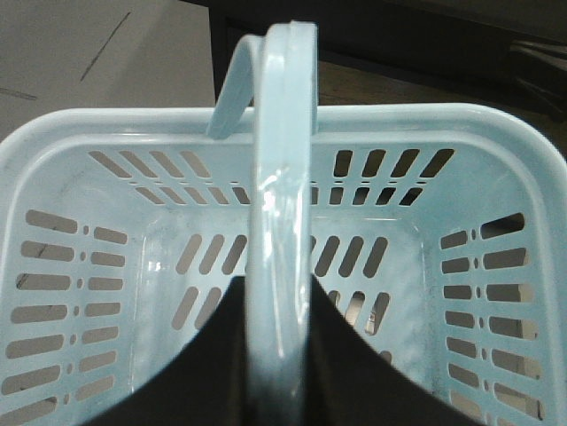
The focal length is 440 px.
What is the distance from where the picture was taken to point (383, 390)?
6.6cm

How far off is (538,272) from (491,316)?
57mm

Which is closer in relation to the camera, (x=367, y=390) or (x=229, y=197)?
(x=367, y=390)

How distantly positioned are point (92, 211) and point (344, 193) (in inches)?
6.42

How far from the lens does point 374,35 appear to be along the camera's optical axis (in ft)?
2.692

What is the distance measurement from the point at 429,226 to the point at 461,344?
0.254ft

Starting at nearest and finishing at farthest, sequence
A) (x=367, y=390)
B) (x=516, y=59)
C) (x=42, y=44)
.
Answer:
(x=367, y=390)
(x=516, y=59)
(x=42, y=44)

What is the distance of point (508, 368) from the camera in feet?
0.743

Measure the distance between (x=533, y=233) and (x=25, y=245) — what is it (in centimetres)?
25.0

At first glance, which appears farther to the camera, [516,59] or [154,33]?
[154,33]

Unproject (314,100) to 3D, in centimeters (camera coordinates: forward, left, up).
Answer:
(10.7, -1.0, 2.3)

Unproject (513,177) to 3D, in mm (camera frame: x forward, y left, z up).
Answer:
(202, -110, 7)

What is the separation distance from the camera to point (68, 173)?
24.4 centimetres

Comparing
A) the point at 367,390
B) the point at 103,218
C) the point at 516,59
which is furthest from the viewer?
the point at 516,59

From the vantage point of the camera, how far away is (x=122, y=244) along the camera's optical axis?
0.317 meters

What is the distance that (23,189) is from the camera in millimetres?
222

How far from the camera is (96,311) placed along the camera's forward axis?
0.940 feet

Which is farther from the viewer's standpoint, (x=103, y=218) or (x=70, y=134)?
(x=103, y=218)

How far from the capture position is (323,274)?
32.2 centimetres

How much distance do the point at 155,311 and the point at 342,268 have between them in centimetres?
14.1

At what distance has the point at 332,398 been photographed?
6.5cm

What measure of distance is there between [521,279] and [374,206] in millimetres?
125

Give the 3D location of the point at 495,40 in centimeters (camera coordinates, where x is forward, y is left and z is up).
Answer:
(76.6, -38.6, 26.6)
